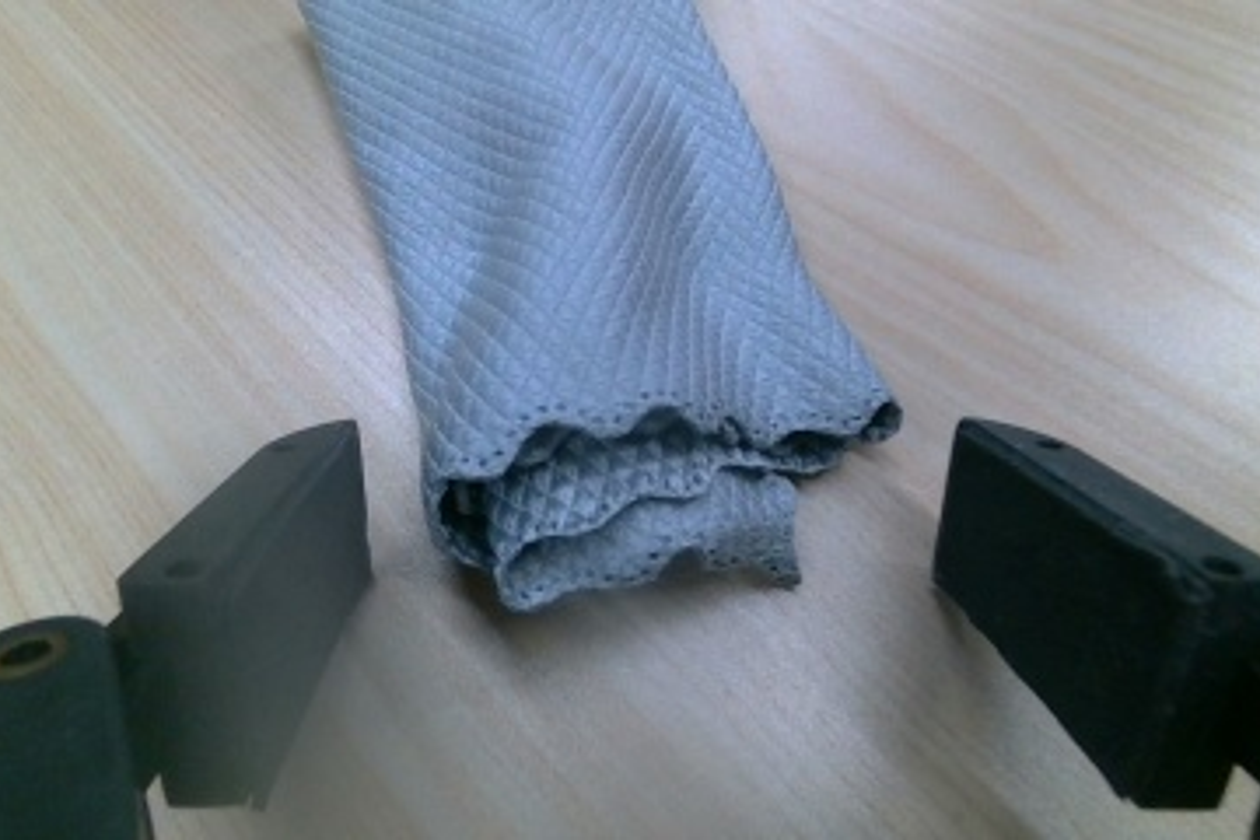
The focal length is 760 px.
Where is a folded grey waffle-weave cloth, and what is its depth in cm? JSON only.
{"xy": [596, 264], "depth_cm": 10.0}
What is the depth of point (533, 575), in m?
0.09
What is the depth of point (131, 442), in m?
0.12
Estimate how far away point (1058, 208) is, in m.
0.14
